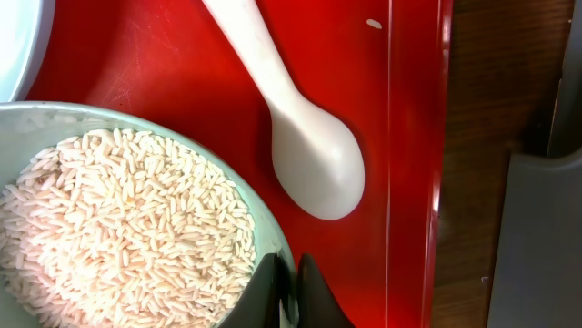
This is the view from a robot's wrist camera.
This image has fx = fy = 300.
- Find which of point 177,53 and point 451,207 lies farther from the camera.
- Point 451,207
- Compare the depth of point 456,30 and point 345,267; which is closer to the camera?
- Point 456,30
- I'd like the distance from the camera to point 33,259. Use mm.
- 106 mm
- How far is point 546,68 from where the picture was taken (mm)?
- 126 mm
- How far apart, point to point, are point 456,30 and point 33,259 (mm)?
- 182 mm
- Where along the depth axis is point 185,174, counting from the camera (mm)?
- 105 mm
